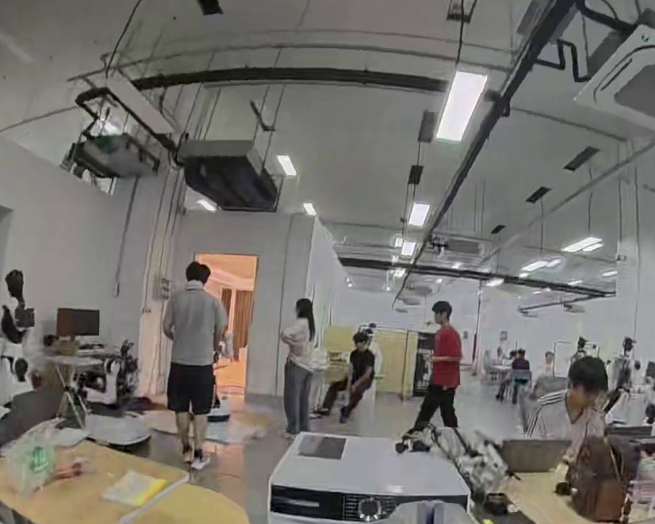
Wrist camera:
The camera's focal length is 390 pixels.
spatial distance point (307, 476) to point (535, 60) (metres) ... 3.34
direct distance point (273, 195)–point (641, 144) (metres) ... 6.31
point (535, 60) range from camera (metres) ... 2.66
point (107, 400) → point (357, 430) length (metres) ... 3.08
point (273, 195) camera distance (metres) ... 6.32
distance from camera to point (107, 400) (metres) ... 3.13
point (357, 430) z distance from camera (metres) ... 4.67
